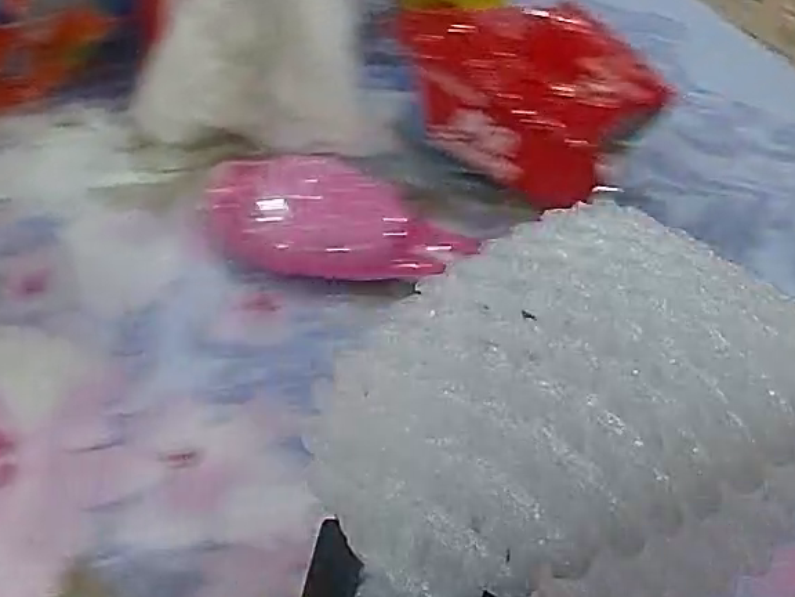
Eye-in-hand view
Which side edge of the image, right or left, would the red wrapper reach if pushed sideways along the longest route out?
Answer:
left
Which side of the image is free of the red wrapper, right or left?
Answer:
left
